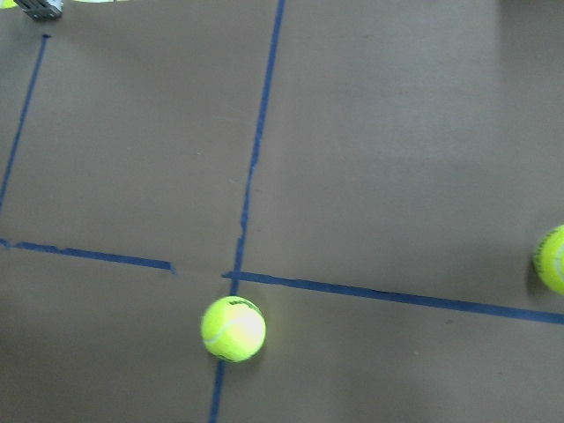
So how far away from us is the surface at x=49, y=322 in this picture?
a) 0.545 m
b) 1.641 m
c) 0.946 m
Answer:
a) 0.545 m
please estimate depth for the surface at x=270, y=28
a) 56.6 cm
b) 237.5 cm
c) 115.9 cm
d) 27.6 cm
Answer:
a) 56.6 cm
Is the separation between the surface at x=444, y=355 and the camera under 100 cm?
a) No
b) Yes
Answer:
b) Yes
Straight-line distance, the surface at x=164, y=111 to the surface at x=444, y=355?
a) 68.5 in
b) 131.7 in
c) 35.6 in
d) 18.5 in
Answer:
d) 18.5 in
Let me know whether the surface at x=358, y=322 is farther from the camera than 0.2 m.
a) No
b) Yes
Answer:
b) Yes
